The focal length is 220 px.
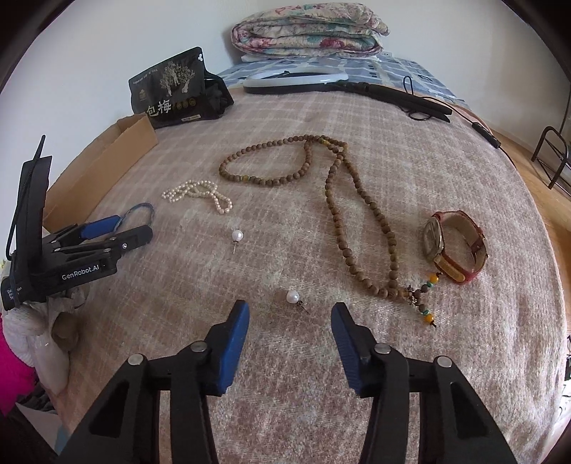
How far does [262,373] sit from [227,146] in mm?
255

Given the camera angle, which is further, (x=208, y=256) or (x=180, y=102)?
(x=180, y=102)

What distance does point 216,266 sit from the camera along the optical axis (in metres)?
0.159

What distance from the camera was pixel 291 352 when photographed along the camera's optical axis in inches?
4.75

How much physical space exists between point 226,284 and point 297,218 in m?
0.074

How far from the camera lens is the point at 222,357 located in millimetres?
70

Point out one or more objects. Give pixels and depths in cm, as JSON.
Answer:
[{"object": "watch", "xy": [453, 246], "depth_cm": 14.1}]

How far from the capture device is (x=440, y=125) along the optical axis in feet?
0.833

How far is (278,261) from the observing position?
0.154 meters

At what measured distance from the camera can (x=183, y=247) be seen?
173mm

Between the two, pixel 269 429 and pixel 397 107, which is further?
pixel 397 107

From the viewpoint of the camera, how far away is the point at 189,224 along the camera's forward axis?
185mm

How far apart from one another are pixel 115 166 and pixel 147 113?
18.0cm

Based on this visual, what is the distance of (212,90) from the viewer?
0.960ft

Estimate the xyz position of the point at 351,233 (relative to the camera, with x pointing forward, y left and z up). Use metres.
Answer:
(0.158, -0.048, 0.011)

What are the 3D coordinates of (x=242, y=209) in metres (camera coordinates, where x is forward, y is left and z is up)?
(0.186, 0.039, 0.033)

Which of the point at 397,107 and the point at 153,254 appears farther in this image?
the point at 397,107

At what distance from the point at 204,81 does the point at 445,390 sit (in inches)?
17.05
